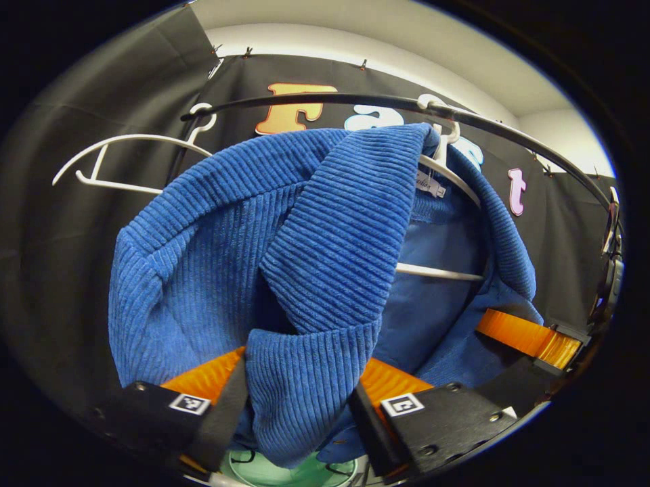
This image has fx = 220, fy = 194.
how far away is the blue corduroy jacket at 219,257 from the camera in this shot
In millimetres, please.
about 108 millimetres
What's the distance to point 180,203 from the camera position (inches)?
about 3.5 inches
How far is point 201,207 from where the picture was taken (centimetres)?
about 9.4 centimetres
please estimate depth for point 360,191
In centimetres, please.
about 9.1 centimetres
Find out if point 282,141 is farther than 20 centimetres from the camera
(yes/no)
no
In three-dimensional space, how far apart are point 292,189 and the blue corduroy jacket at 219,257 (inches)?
about 2.3 inches
